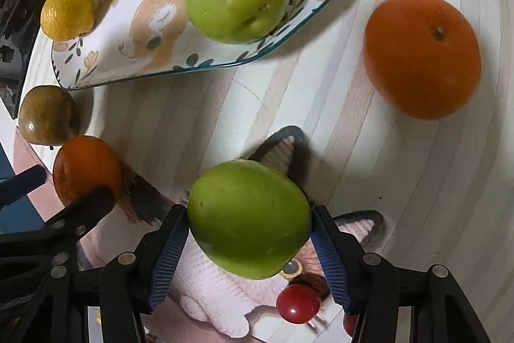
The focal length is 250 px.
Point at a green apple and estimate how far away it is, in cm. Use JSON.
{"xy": [248, 216], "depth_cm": 9.4}
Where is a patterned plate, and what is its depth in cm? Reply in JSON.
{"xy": [144, 33], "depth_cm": 16.7}
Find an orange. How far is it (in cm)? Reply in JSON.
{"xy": [422, 59], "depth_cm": 7.7}
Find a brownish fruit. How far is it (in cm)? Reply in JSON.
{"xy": [48, 115], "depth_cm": 16.2}
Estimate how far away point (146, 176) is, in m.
0.175
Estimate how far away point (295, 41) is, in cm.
13.8
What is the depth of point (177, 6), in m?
0.157
